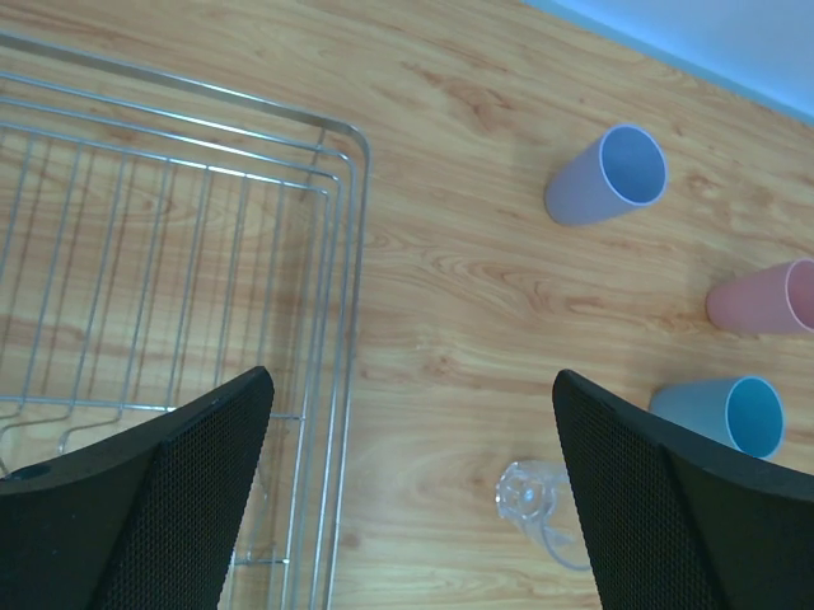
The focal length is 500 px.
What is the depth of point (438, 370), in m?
0.469
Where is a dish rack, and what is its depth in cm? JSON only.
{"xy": [182, 215], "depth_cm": 41.1}
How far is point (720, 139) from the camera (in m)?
0.652
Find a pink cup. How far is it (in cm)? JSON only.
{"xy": [772, 299], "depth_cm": 51.4}
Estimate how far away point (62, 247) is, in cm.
37.7
